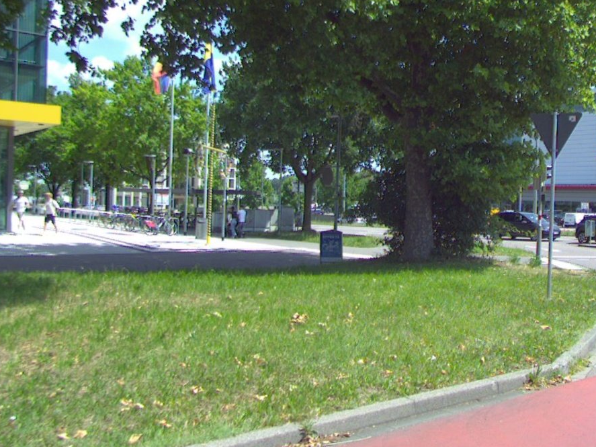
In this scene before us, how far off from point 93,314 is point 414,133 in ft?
32.9

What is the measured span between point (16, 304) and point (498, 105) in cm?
1096

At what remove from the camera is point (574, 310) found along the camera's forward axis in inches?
353

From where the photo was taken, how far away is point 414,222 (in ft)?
54.0

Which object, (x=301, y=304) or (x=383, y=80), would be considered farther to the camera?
(x=383, y=80)

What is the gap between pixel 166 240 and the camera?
29009 mm

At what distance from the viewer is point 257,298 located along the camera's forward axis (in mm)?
8470

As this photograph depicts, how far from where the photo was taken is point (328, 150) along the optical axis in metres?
37.8

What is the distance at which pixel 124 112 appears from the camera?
5667cm

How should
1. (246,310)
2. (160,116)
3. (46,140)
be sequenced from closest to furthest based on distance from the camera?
(246,310) < (160,116) < (46,140)

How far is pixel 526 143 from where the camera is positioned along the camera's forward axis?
1527 cm

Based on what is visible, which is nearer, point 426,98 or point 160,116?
point 426,98

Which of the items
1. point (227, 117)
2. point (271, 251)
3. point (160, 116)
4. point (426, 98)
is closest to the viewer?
point (426, 98)

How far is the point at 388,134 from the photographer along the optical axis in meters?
18.9

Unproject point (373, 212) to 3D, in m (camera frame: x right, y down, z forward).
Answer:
(2.01, -0.29, 17.34)

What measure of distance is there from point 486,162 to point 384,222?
366 centimetres

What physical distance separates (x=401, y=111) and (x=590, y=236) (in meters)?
21.1

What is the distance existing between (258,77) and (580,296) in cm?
813

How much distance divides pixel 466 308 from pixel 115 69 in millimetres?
55699

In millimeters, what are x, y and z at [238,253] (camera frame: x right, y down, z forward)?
(-2052, 1004, 24007)

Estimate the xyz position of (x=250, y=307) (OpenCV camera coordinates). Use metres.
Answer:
(-0.54, 0.95, 7.93)

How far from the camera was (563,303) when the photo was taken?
378 inches

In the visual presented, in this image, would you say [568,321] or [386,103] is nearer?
[568,321]
